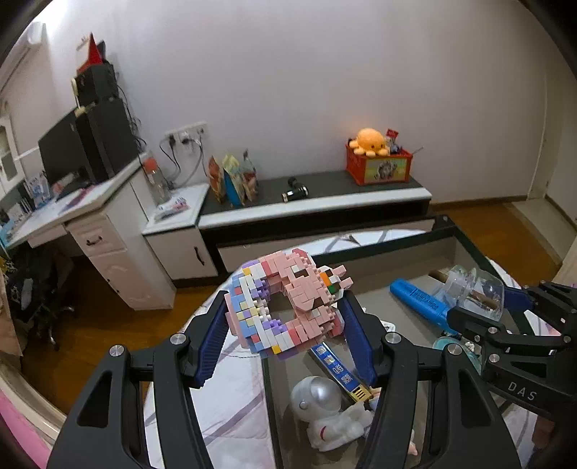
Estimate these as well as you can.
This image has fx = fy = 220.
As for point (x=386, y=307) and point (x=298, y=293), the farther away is point (x=386, y=307).
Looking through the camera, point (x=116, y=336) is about 0.937 metres away.
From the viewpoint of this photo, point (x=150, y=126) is 0.940 metres away.
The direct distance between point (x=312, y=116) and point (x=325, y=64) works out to 0.300 metres.
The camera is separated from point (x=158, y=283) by 1.014 metres.
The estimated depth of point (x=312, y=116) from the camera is 1.029 metres.
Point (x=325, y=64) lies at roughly 0.850 metres from the camera.
